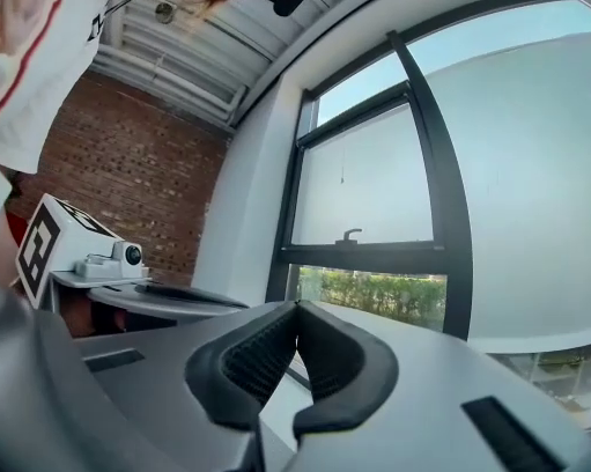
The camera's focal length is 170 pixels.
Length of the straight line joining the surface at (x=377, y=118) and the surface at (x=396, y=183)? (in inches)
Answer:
17.8 inches
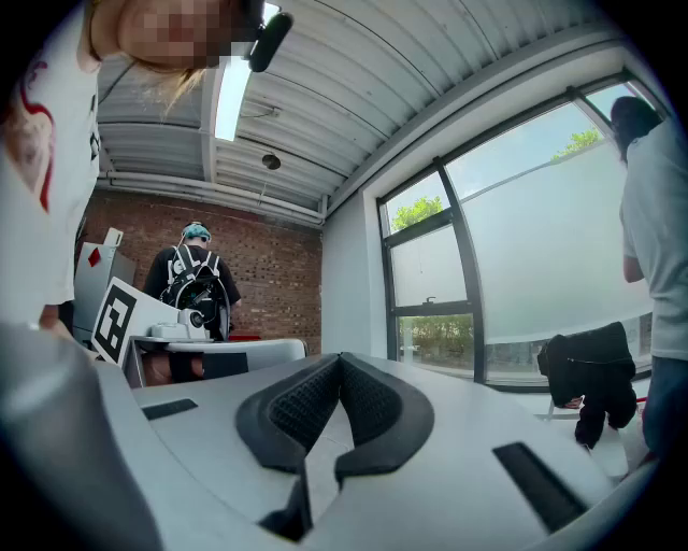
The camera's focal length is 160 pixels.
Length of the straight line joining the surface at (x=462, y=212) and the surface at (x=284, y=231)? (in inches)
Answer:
96.9 inches
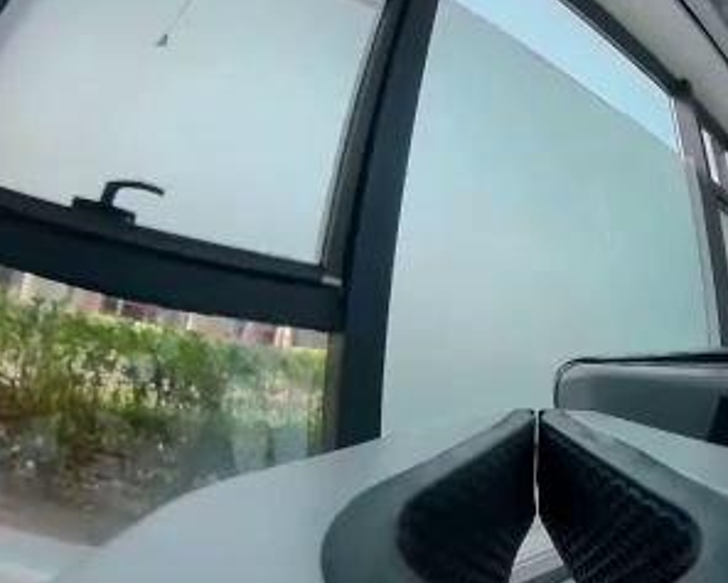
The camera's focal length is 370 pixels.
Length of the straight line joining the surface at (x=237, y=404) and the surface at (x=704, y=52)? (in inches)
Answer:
95.5 inches
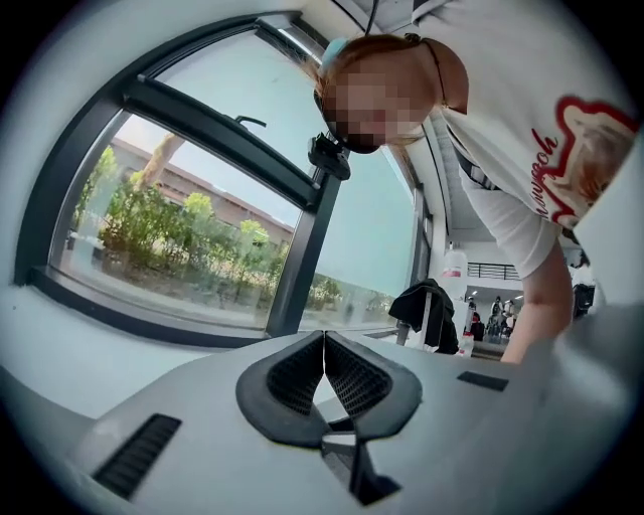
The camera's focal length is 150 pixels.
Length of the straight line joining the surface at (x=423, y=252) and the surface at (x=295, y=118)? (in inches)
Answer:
95.7 inches
